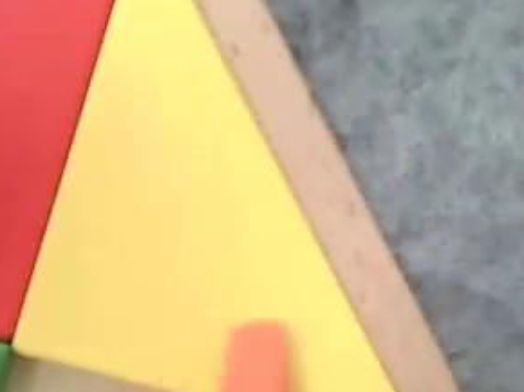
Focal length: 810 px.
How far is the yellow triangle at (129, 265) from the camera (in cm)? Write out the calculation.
Real size ≈ 4.6 cm
Edges: (18, 323), (287, 184)
Size in the image = √((287 - 18)² + (323 - 184)²) = 303 px
Distance = focal length · real size / size in the image = 810 · 4.6 / 303 = 12.3 cm
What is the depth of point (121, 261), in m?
0.12
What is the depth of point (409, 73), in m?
0.14
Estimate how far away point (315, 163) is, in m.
0.13
